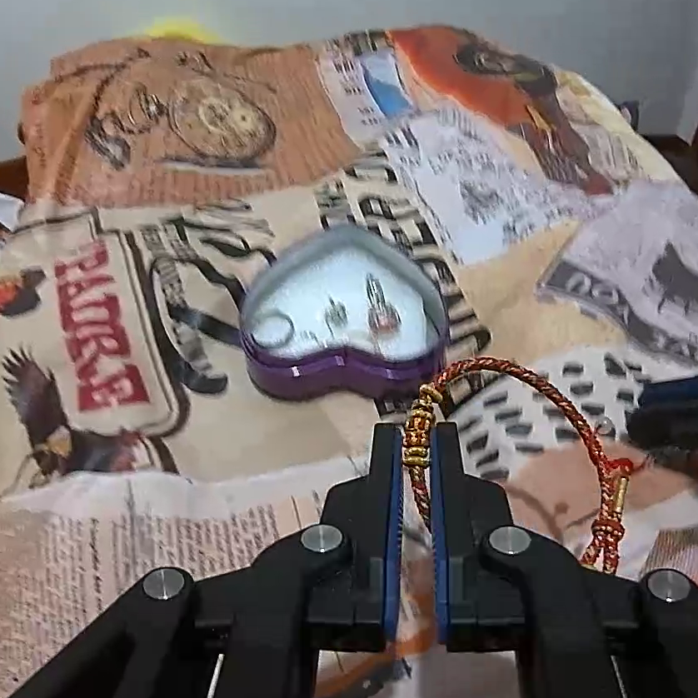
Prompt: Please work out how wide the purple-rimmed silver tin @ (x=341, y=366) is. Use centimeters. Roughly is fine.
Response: It's about 10 cm across.

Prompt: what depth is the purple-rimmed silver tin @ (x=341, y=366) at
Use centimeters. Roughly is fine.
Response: 23 cm or so.

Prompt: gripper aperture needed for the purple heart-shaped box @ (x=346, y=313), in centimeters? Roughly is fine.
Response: It measures about 10 cm.

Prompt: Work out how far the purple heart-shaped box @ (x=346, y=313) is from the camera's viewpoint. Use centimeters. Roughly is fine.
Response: Estimated at 25 cm.

